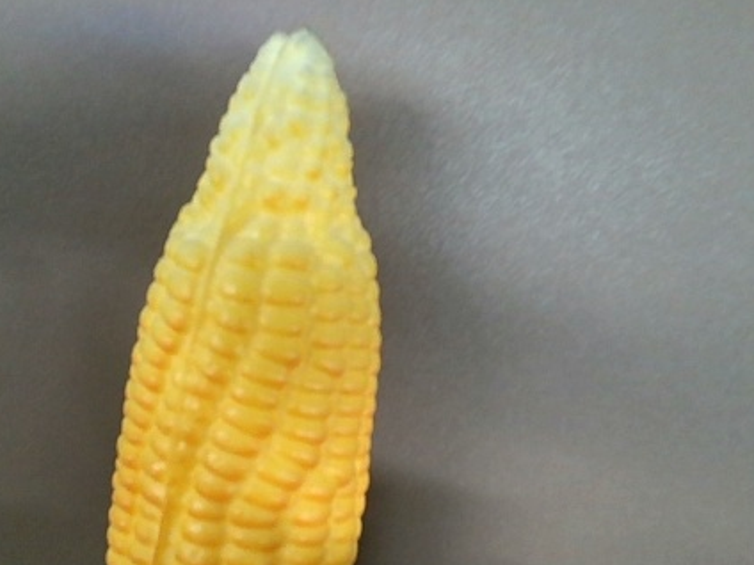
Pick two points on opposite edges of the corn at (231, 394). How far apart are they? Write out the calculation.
True size ≈ 3.8 cm
Edge pixels: (129, 383), (371, 409)
Size in pixels = √((371 - 129)² + (409 - 383)²) = 243 px
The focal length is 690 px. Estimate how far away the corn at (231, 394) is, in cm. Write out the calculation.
Distance = focal length × true size / size in pixels = 690 × 3.8 / 243 = 10.8 cm
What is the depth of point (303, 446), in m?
0.103
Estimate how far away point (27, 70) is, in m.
0.136
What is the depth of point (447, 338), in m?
0.143
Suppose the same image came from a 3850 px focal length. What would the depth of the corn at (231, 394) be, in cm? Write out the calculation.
Distance = focal length × true size / size in pixels = 3850 × 3.8 / 243 = 60.2 cm
